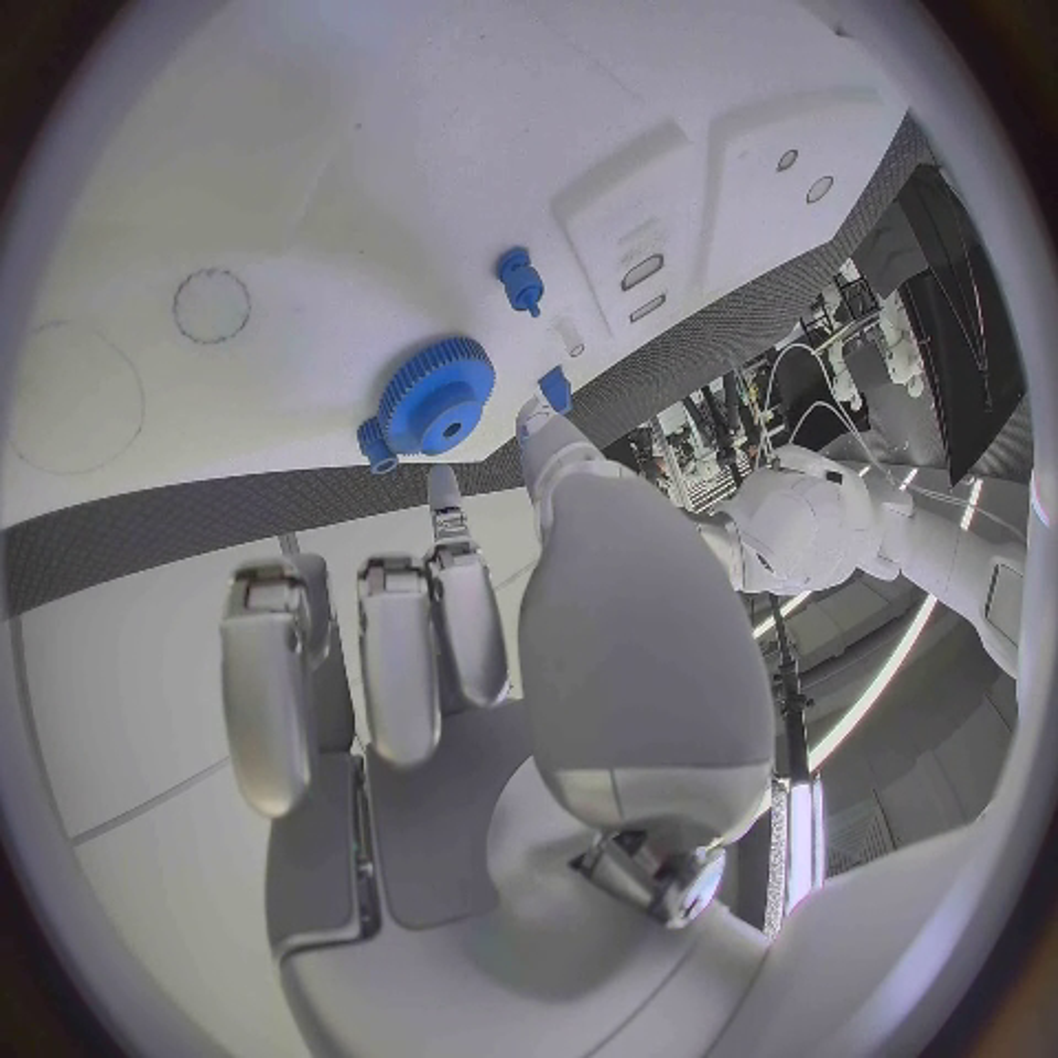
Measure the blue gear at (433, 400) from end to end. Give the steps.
True span ≈ 5.9 cm
Endpoints: (382, 426), (493, 371)
Apparent span = √((493 - 382)² + (426 - 371)²) = 124 px
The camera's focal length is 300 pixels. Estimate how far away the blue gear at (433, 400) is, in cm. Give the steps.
Distance = focal length · true span / apparent span = 300 · 5.9 / 124 = 14.3 cm
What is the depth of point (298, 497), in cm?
18.2
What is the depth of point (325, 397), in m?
0.11
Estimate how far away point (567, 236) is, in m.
0.09
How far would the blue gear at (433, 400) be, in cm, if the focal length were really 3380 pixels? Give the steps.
Distance = focal length · true span / apparent span = 3380 · 5.9 / 124 = 160.8 cm
